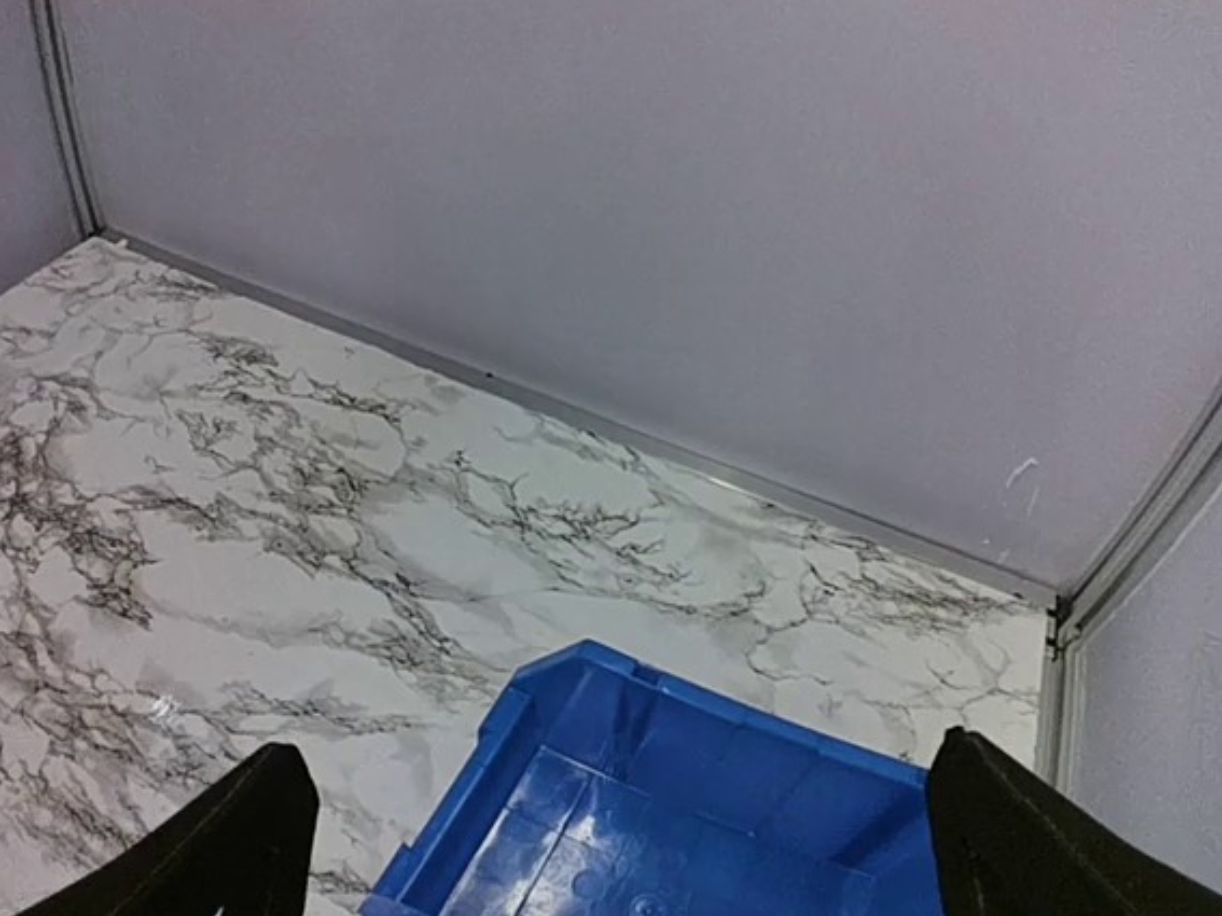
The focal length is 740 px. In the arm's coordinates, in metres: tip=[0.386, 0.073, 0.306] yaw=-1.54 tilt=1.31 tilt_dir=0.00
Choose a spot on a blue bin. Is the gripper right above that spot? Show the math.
Blue bin: pixel (623, 800)
Going straight down, the gripper lands: below the image
Offset right in the image ≈ 0.032 m
Offset up in the image ≈ 0.103 m
Image right, in the arm's axes = (cos(yaw), sin(yaw)) = (cos(-1.54), sin(-1.54)) = (0.031, -1.000)
Image up, in the arm's axes = (-sin(yaw), cos(yaw)) = (1.000, 0.031)
Move = offset right × image right + offset up × image up = 0.032 × (0.031, -1.000) + 0.103 × (1.000, 0.031) = (0.104, -0.029) m
Target = tip + move = (0.386, 0.073) + (0.104, -0.029) = (0.490, 0.044) m
Length of the move = √(0.104² + (-0.029)²) = 0.108 m
Lined up (within 0.02 m)? 0.108 ≥ 0.02, so no
